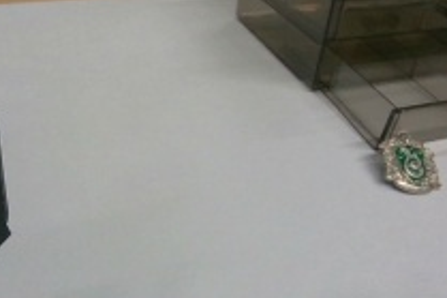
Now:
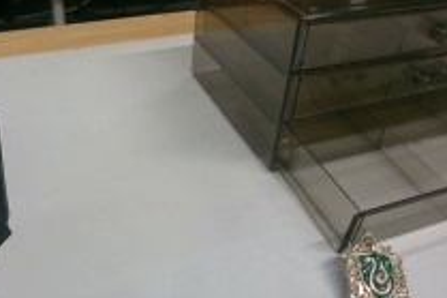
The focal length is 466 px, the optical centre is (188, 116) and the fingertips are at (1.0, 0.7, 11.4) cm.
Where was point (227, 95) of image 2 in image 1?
[272, 33]
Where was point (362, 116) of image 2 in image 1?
[396, 48]
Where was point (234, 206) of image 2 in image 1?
[280, 115]
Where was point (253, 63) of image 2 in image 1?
out of view
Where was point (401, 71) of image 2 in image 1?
[434, 3]
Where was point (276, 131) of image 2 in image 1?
[320, 52]
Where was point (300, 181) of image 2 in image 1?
[340, 97]
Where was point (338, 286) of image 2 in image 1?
[376, 173]
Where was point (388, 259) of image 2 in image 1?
[421, 151]
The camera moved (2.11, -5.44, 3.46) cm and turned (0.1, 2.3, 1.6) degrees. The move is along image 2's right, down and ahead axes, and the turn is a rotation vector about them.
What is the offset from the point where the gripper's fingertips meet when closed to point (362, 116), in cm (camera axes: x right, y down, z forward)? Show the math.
Same point in image 1: (396, 48)
Lens distortion: small
Without the rotation = (396, 48) rotated by (-0.1, -2.3, -1.6) degrees = (372, 45)
Parallax in y = 45 - 116 = -71 px
Pixels from centre = 45 - 116 = -71 px
Depth = (focal length × move down - pixels from centre × move ahead) / parallax = (466 × (-5.44) - (-71) × 3.46) / (-71) = (-2535.04 - (-245.66)) / (-71) = -2289.38 / (-71) = 32.2 cm
Right of the camera = (x - centre x) × depth / focal length = (362 - 188) × 32.2 / 466 = 12.0 cm
Down from the camera = (y - centre y) × depth / focal length = (116 - 116) × 32.2 / 466 = 0.0 cm
Offset = (right, down, depth) - fingertips = (12.0, 0.0, 32.2) - (1.0, 0.7, 11.4) = (11.0, -0.7, 20.8) cm
Would closing now pinch that exact spot? no
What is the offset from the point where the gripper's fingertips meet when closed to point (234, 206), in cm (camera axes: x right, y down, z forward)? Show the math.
Same point in image 1: (280, 115)
Lens distortion: small
Without the rotation = (280, 115) rotated by (-0.1, -2.3, -1.6) degrees = (261, 114)
Parallax in y = 114 - 206 = -92 px
Pixels from centre = 114 - 116 = -2 px
Depth = (focal length × move down - pixels from centre × move ahead) / parallax = (466 × (-5.44) - (-2) × 3.46) / (-92) = (-2535.04 - (-6.92)) / (-92) = -2528.12 / (-92) = 27.5 cm
Right of the camera = (x - centre x) × depth / focal length = (234 - 188) × 27.5 / 466 = 2.7 cm
Down from the camera = (y - centre y) × depth / focal length = (206 - 116) × 27.5 / 466 = 5.3 cm
Offset = (right, down, depth) - fingertips = (2.7, 5.3, 27.5) - (1.0, 0.7, 11.4) = (1.7, 4.6, 16.1) cm
Would closing now pinch that exact spot? no
